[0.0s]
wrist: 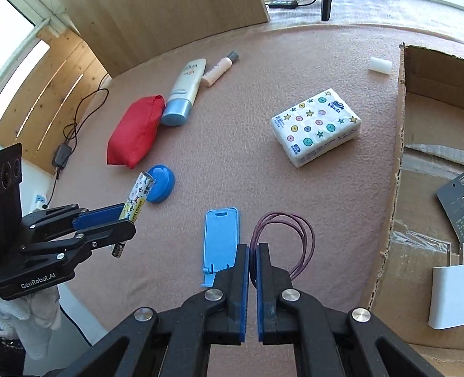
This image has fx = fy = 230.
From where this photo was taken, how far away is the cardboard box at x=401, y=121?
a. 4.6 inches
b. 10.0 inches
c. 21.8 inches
a
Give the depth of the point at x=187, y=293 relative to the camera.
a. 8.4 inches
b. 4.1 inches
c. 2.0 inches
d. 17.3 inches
a
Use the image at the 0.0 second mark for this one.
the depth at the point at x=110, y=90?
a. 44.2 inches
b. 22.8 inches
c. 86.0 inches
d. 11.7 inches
b
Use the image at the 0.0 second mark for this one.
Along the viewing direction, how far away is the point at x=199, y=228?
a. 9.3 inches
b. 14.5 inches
a
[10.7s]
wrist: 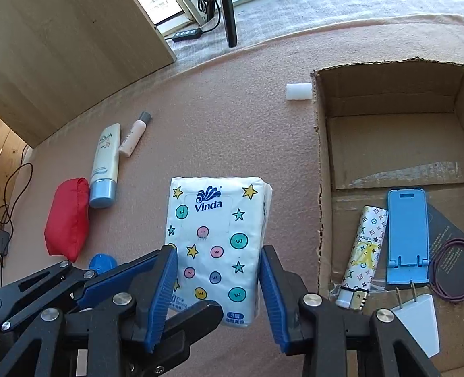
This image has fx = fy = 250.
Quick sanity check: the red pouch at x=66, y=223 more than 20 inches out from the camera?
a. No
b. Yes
a
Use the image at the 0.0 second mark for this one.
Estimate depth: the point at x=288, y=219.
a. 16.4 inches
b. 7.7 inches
b
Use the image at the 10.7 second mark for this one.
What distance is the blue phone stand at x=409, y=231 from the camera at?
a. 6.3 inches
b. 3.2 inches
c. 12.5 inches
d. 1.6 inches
a
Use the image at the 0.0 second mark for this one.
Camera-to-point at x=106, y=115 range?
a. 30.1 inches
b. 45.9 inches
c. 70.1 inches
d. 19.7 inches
d
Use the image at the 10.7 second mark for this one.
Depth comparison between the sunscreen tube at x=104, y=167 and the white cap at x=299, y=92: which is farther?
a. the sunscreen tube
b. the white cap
a
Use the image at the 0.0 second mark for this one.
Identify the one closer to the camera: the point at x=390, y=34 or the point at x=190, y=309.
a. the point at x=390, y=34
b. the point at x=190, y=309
b
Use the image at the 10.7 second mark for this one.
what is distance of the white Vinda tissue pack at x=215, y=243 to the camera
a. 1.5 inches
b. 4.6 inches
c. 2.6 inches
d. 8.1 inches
b
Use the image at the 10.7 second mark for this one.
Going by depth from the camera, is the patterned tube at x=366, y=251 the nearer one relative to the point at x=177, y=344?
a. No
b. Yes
a
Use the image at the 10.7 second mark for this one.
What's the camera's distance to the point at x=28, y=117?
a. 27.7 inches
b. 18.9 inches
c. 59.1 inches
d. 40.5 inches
b
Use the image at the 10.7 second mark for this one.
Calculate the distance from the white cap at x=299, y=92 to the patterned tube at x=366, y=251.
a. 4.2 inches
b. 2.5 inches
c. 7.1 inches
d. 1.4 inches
c
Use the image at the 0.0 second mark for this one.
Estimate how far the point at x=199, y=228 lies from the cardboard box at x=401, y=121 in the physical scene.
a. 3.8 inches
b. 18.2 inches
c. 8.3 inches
c
